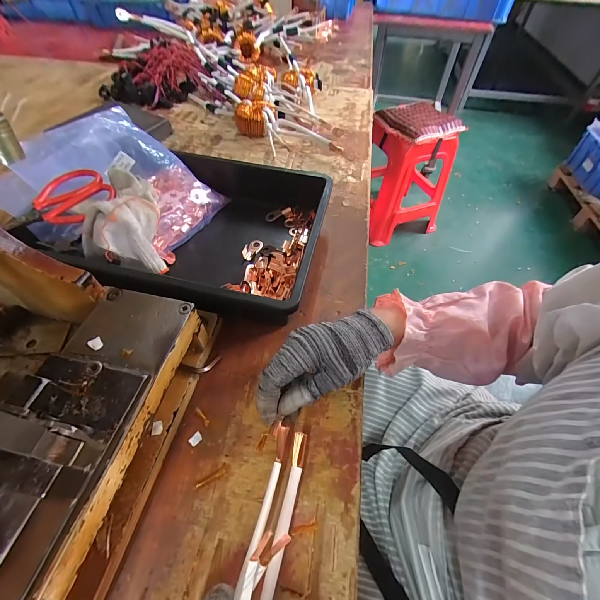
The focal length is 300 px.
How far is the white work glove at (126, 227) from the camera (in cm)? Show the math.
Endpoints: (120, 169), (121, 264)
Actual size: about 11.8 cm
Size in the image = sqrt((121 - 120)^2 + (264 - 169)^2) = 95 px
Depth = focal length * actual size / size in the image = 300 * 11.8 / 95 = 37.3 cm
